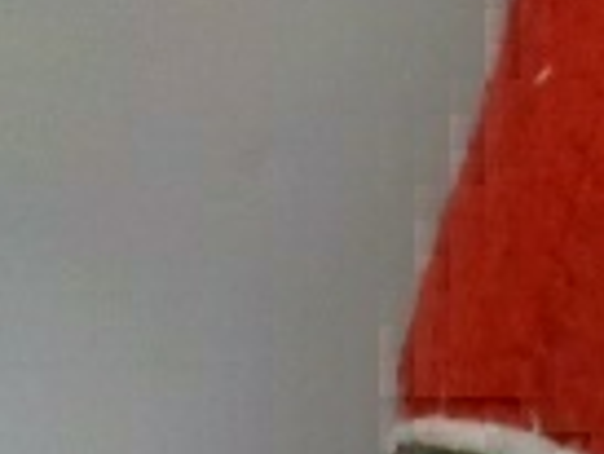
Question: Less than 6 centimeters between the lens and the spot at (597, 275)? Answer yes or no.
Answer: no

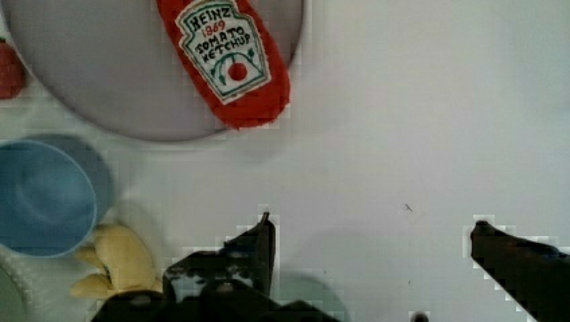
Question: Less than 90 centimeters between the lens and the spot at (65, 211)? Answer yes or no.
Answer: yes

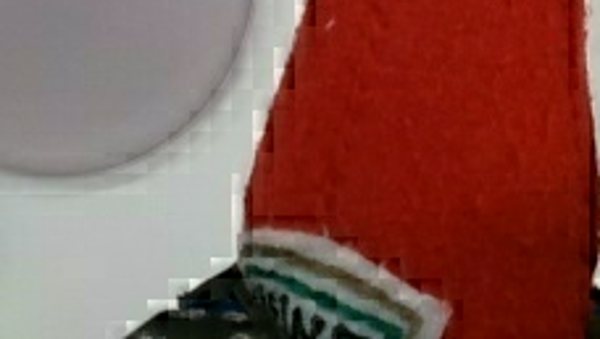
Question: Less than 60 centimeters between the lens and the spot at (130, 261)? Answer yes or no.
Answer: yes

